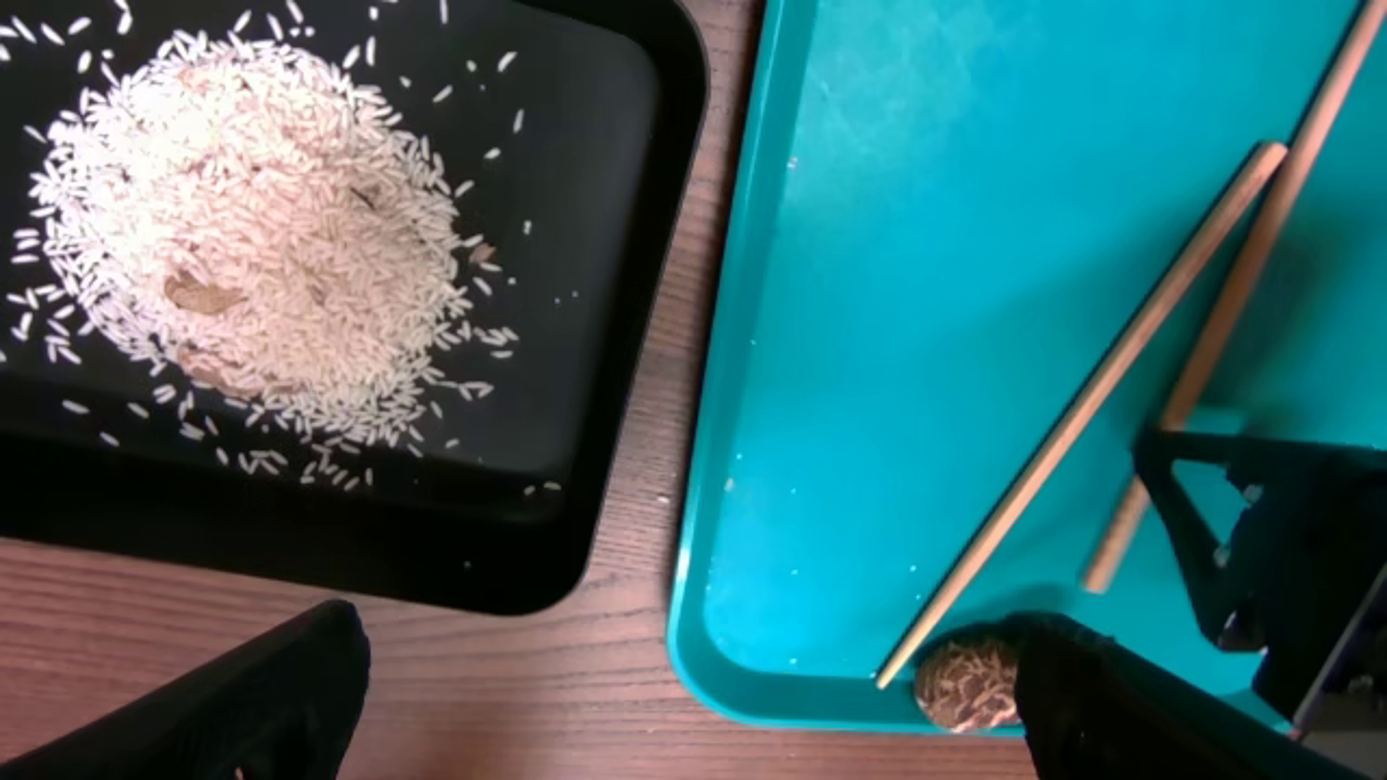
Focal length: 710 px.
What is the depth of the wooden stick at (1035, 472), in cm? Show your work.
Physical span ≈ 24.1 cm
Edges: (878, 686), (1278, 143)
Span in the image = √((1278 − 878)² + (686 − 143)²) = 674 px
Distance = focal length × physical span / span in the image = 710 × 24.1 / 674 = 25.4 cm
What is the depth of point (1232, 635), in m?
0.205
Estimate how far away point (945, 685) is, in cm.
27.7
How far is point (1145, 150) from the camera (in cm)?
22.7
